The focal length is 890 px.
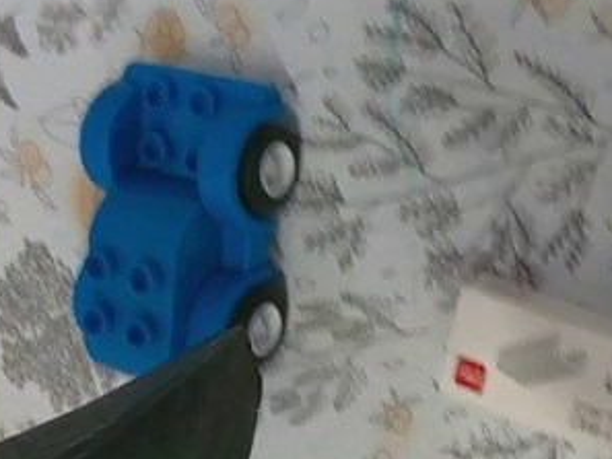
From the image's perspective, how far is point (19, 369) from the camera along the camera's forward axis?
353mm

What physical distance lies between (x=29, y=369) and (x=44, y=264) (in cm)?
4.1

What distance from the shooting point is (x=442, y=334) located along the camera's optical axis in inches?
9.96

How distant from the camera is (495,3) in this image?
0.230m

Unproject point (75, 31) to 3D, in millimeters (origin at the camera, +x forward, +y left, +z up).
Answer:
(313, 73, 65)

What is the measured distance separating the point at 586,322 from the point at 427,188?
0.060 meters

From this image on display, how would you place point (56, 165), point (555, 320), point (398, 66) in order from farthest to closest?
point (56, 165) > point (398, 66) > point (555, 320)

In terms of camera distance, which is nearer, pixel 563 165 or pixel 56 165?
pixel 563 165

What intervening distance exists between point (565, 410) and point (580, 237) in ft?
0.148

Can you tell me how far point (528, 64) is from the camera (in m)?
0.227

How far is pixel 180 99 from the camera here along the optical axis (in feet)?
0.878

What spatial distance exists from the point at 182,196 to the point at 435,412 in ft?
0.311

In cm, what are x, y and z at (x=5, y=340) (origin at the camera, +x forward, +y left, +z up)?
(35.4, 10.7, -4.1)

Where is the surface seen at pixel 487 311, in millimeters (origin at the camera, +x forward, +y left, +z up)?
(227, -47, -21)

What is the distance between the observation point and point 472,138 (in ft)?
0.784

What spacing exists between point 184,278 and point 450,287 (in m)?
0.073

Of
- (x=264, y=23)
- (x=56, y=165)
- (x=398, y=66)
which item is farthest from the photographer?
(x=56, y=165)

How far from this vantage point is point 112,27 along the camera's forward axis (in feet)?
0.997

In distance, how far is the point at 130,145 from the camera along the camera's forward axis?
274 mm

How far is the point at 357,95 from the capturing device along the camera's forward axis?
0.257 m

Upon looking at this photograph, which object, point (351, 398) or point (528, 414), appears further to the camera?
point (351, 398)

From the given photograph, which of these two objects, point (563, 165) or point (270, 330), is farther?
point (270, 330)
